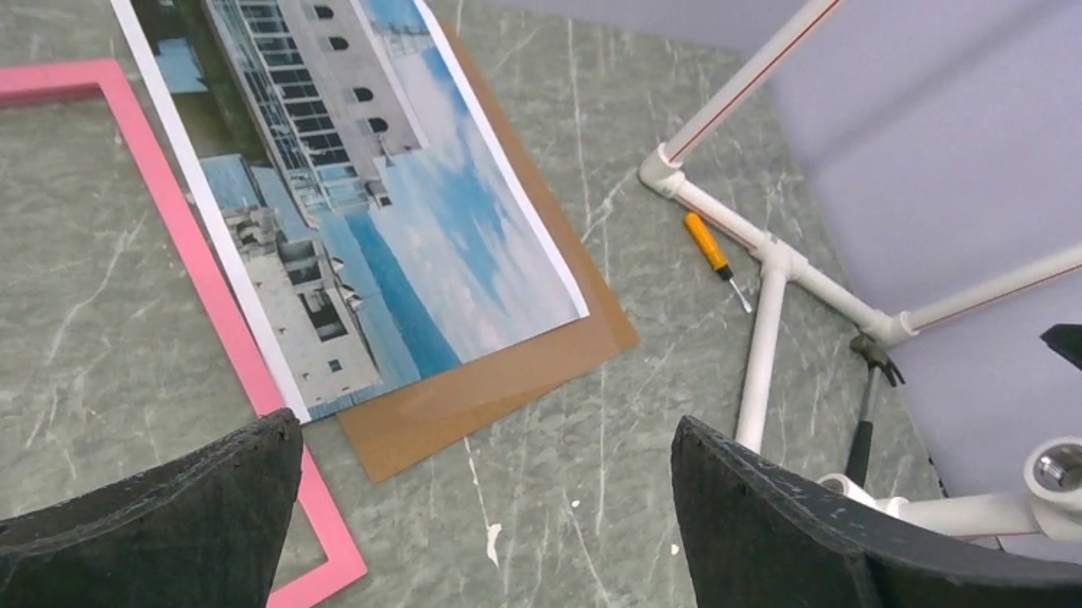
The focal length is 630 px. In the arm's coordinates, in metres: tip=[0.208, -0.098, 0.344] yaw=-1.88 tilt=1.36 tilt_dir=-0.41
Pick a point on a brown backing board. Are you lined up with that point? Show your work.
Brown backing board: at (416, 419)
Spot straight below the gripper: (291, 567)
Gap right in the picture ≈ 0.076 m
Gap up in the picture ≈ 0.116 m
Picture right, in the arm's axes = (cos(yaw), sin(yaw)) = (cos(-1.88), sin(-1.88)) = (-0.304, -0.953)
Picture up, in the arm's axes = (-sin(yaw), cos(yaw)) = (0.953, -0.304)
Move = gap right × picture right + gap up × picture up = 0.076 × (-0.304, -0.953) + 0.116 × (0.953, -0.304) = (0.087, -0.108) m
Goal = tip + move = (0.208, -0.098) + (0.087, -0.108) = (0.295, -0.206) m
Distance to move = √(0.087² + (-0.108)²) = 0.139 m
Lined up (within 0.02 m)? 0.139 ≥ 0.02, so no
